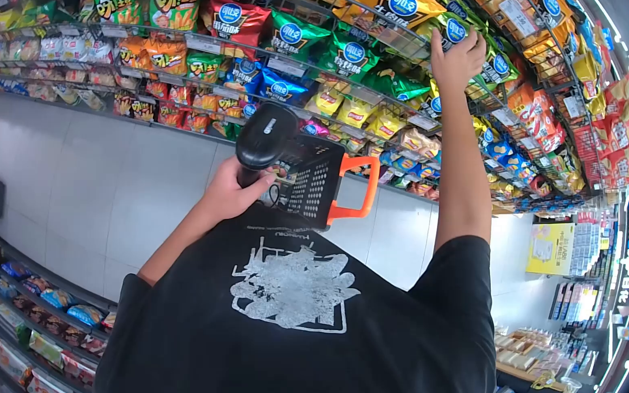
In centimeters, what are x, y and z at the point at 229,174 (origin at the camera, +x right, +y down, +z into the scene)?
(-12.4, -3.2, 34.9)

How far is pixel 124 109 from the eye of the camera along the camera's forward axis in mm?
1000

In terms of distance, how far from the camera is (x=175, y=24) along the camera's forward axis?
18.00 inches

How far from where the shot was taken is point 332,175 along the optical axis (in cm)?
110.5

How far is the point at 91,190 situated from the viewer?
110.1 centimetres

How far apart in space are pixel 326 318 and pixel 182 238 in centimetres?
25.8

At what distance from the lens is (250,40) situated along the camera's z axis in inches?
21.30

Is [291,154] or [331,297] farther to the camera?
[291,154]

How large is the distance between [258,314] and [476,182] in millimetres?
370

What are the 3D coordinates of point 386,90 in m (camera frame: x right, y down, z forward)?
(0.203, -0.291, 0.627)

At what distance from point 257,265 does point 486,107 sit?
813 mm

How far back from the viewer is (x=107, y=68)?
2.009ft

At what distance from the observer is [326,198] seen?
107.5 cm

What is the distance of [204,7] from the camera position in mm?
510

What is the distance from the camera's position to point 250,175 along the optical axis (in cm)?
36.0

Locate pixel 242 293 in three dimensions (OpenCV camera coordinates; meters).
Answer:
(-0.082, 0.114, 0.266)

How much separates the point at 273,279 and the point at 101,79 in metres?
1.209

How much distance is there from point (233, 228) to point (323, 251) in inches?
6.17

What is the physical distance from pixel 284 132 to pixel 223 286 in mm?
215
